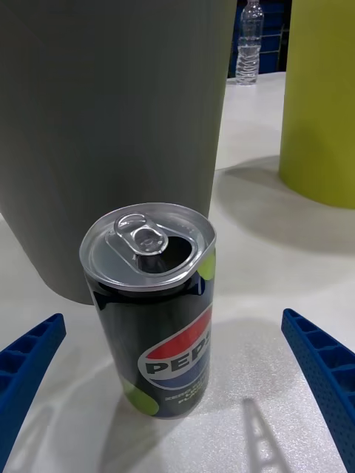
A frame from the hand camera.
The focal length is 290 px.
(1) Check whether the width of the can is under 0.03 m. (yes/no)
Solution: No.
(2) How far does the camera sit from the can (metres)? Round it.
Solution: Around 0.10 m.
